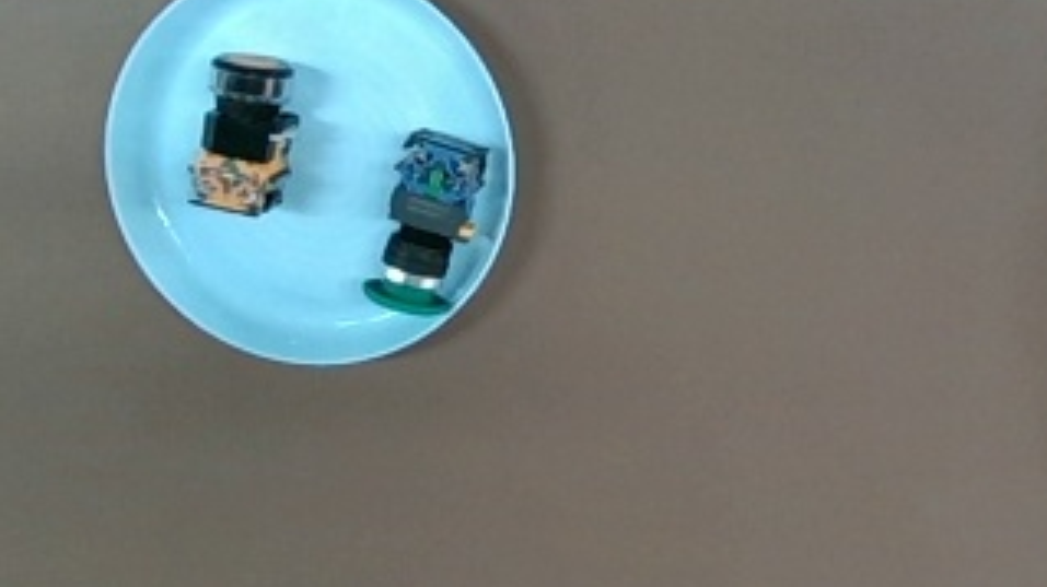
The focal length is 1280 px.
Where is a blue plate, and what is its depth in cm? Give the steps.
Position in the image: (270, 283)
Endpoints: (106, 160), (513, 160)
Apparent size = 513 - 106 = 407 px
Actual size ≈ 18.4 cm
Distance = focal length · actual size / apparent size = 1280 · 18.4 / 407 = 57.9 cm
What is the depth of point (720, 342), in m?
0.59
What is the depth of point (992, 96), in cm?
56.7
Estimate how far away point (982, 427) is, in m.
0.59
